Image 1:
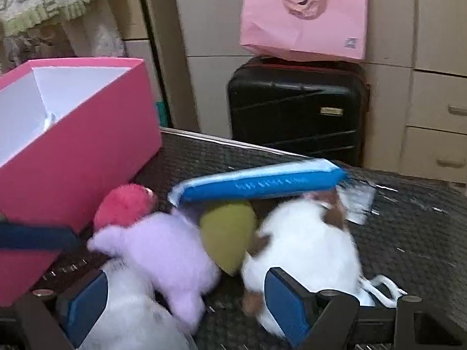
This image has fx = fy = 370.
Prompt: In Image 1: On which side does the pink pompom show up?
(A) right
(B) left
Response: B

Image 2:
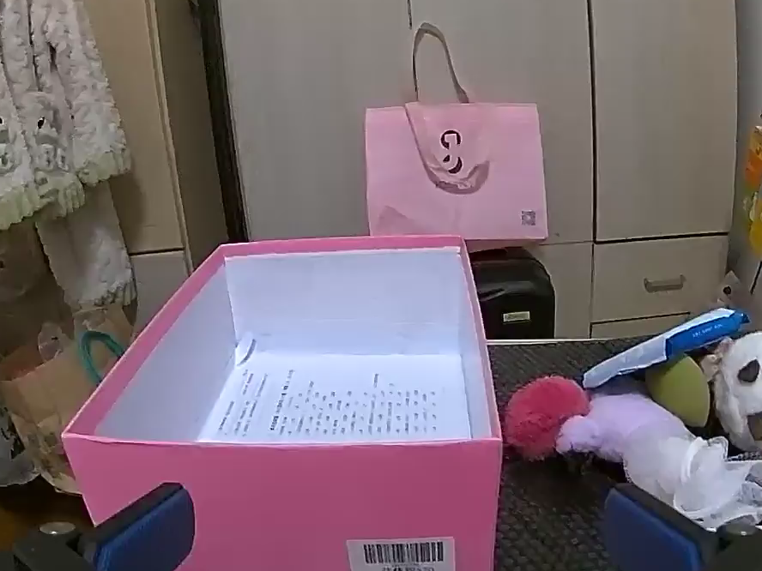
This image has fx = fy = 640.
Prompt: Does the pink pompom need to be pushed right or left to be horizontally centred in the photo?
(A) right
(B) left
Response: B

